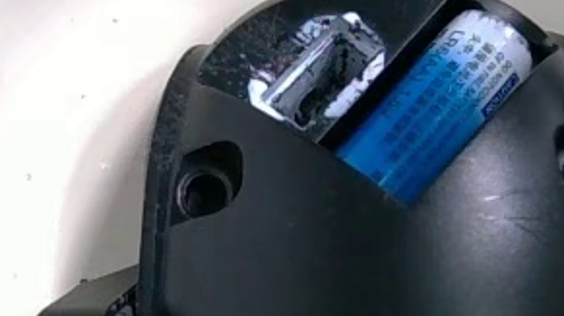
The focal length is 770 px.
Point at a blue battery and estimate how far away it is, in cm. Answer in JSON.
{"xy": [475, 64], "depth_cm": 8.8}
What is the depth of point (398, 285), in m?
0.08
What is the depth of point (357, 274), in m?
0.08
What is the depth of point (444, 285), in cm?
8.0
